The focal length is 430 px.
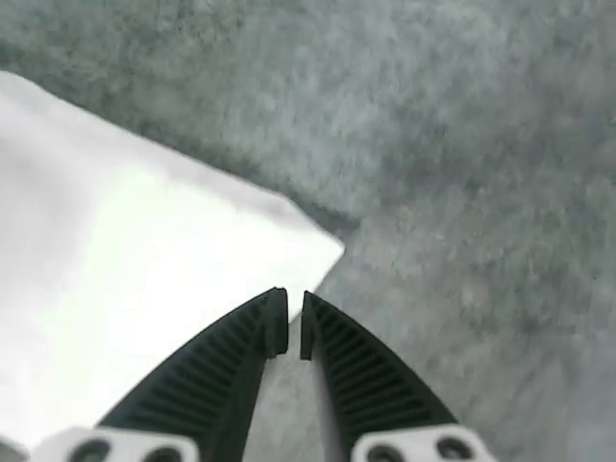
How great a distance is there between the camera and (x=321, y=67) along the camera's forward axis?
0.16m

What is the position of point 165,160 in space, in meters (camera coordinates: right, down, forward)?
(-0.060, -0.028, 0.170)

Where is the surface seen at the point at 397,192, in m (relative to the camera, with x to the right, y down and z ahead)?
(0.032, -0.016, 0.177)

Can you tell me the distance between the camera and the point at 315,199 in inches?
6.98

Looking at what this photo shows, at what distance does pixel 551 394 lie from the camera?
210 millimetres

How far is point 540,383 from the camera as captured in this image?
20.8 centimetres

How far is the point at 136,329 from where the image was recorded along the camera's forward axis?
7.53 inches

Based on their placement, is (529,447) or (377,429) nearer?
(377,429)

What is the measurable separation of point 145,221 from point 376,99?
0.10 m

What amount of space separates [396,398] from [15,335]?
182 millimetres

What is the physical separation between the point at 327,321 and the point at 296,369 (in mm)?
94

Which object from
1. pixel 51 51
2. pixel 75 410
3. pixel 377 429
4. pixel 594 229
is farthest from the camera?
pixel 75 410

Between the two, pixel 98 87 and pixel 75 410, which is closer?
pixel 98 87

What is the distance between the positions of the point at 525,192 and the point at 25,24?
0.20 meters

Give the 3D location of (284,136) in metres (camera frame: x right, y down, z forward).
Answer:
(-0.013, -0.037, 0.169)

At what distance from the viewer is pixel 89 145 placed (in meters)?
0.17

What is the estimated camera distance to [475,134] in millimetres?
170

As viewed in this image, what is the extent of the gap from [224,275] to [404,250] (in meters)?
0.08

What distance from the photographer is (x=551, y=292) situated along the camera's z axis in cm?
19.2

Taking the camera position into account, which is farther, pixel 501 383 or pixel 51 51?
pixel 501 383

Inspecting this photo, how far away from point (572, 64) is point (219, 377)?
165 millimetres

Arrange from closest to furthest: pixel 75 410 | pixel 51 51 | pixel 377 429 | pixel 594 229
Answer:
pixel 377 429
pixel 51 51
pixel 594 229
pixel 75 410

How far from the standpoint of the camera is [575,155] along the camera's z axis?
173 mm
